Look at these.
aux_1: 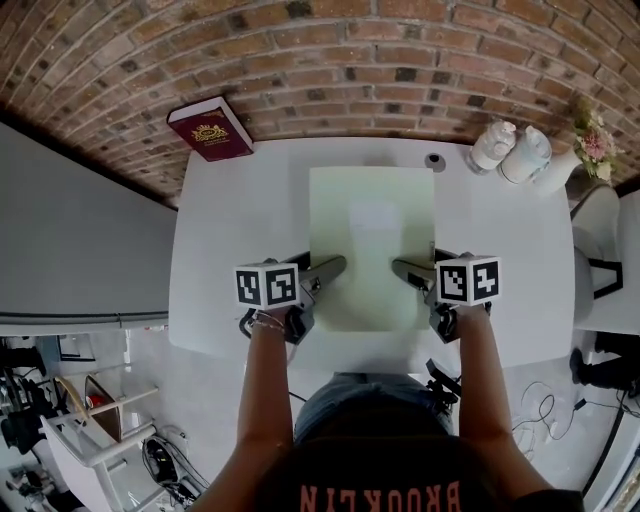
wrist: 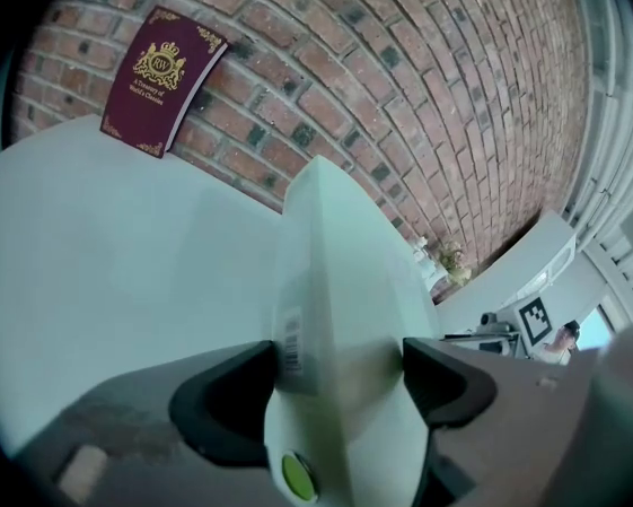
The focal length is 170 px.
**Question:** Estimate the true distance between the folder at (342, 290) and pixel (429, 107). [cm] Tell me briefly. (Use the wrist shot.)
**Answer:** Measured in 3D, the distance from the folder at (342, 290) to pixel (429, 107) is 44.7 cm.

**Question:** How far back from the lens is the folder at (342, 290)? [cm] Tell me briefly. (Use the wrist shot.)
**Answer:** From where the picture was taken, the folder at (342, 290) is about 8.6 cm away.

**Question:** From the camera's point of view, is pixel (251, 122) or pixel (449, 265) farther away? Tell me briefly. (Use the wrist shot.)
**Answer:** Of pixel (449, 265) and pixel (251, 122), the more distant from the viewpoint is pixel (449, 265).

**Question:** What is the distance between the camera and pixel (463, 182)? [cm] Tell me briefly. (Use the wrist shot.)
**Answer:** Measured from the camera, pixel (463, 182) is 40.7 cm away.

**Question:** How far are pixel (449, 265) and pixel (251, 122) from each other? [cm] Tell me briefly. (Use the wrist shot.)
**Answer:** In the real scene, pixel (449, 265) and pixel (251, 122) are separated by 72.1 cm, point to point.

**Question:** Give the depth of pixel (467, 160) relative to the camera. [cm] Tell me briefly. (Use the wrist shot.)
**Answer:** In camera coordinates, pixel (467, 160) has a depth of 35.3 cm.

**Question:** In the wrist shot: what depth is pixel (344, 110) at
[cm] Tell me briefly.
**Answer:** Relative to the camera, pixel (344, 110) sits at a depth of 26.3 cm.

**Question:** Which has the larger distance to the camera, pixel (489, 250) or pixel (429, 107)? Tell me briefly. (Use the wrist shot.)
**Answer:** Seen from the camera, of pixel (489, 250) and pixel (429, 107) the further one is pixel (489, 250).

